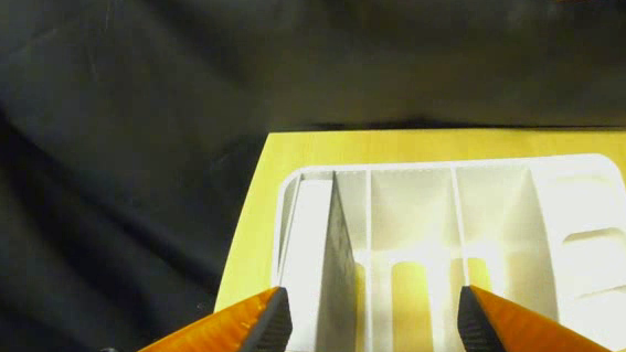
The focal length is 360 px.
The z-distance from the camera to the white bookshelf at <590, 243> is 9.6 in.
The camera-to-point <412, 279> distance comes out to 16.4 in.
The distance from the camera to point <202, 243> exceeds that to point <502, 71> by 11.4 in.
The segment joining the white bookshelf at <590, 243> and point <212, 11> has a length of 19.5 in.
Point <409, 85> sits 18.7 in from the camera.
